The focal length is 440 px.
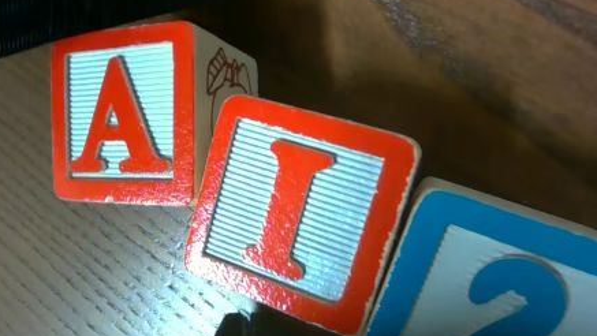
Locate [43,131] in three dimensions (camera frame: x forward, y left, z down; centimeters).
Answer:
(11.4, 7.0, -1.0)

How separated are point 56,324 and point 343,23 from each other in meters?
0.107

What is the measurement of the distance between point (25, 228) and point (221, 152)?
0.083 m

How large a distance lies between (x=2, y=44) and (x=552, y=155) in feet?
0.312

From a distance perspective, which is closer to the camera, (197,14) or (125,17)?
(125,17)

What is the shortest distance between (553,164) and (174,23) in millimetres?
71

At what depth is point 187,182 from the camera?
7.1 centimetres

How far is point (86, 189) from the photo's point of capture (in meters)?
0.076

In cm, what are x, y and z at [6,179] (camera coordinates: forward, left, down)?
(11.7, 8.4, 0.3)

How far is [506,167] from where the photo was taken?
8.7 cm

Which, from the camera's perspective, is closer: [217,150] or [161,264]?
[217,150]

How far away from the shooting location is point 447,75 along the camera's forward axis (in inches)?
3.50

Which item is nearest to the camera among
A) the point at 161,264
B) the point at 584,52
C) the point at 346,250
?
the point at 346,250

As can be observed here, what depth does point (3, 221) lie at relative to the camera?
0.387 feet

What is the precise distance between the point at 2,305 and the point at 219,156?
0.100 m

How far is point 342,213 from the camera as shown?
0.208 feet

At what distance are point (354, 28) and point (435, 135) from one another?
1.06 inches

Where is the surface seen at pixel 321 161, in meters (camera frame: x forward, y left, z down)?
(0.064, -0.003, -0.001)

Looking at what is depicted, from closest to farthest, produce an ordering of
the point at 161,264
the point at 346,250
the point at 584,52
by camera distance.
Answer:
1. the point at 346,250
2. the point at 584,52
3. the point at 161,264

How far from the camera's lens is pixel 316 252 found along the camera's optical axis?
0.064 m

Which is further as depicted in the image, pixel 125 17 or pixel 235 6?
pixel 235 6

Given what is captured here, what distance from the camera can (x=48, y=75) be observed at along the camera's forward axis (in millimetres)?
113

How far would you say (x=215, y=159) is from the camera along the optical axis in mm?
68
